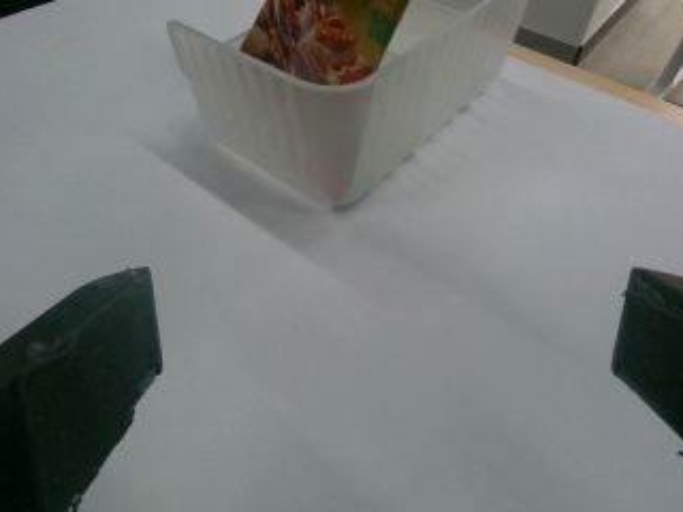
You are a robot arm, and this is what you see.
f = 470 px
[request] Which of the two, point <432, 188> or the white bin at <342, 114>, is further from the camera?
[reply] point <432, 188>
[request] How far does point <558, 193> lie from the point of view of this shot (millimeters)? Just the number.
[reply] 300
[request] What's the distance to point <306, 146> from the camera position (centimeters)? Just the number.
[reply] 24.5
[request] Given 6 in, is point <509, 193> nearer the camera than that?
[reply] no
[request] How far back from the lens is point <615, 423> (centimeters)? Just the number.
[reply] 20.9
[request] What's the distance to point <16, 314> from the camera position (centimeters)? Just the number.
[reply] 24.5
